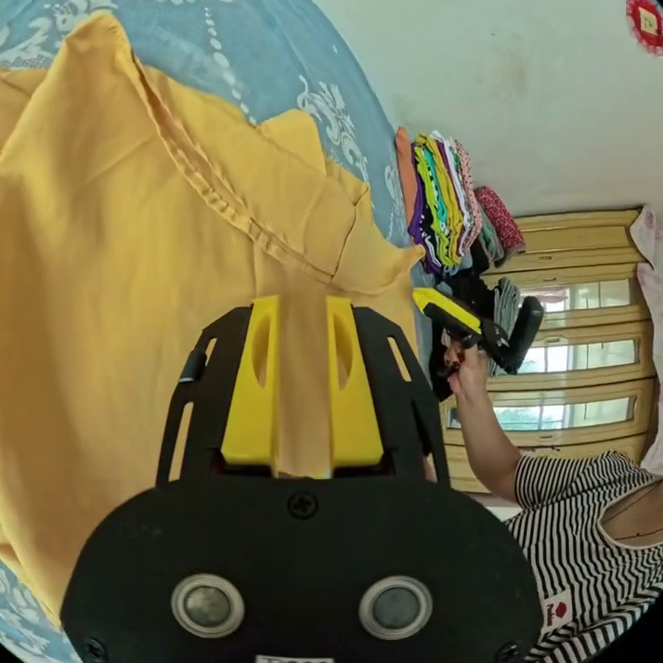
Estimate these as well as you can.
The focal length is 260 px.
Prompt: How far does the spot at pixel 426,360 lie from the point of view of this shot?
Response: ~129.5 cm

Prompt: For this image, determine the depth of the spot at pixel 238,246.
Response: ~23.4 cm

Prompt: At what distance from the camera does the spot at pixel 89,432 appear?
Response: ~12.3 cm

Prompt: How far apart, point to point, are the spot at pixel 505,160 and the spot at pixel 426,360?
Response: ~135.7 cm

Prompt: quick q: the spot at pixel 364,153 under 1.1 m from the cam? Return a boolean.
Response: true

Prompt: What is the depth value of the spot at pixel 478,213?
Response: ~96.2 cm

